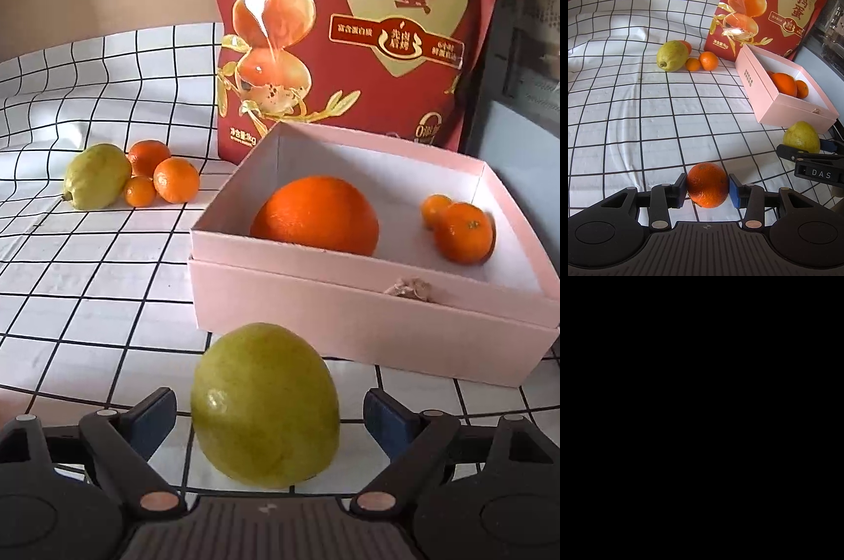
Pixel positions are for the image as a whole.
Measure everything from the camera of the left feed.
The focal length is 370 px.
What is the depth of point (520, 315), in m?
0.151
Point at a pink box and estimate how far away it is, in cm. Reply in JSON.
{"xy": [363, 314], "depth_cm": 17.5}
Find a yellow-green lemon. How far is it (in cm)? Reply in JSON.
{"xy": [264, 406], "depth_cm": 10.5}
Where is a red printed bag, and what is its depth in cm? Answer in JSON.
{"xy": [343, 58], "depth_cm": 25.9}
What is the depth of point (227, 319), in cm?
20.0
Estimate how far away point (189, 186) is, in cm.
30.4
